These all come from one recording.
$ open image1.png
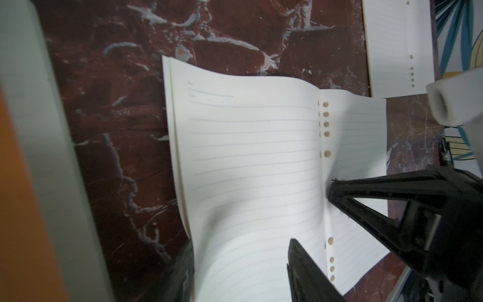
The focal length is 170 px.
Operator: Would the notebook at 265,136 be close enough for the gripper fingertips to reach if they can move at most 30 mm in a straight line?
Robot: no
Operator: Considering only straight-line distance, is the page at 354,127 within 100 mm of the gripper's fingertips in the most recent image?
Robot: no
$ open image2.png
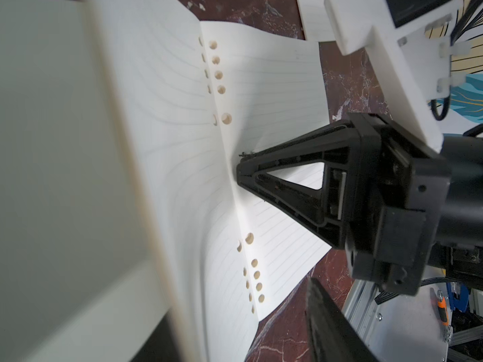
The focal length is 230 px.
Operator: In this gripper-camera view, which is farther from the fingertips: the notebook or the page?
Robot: page
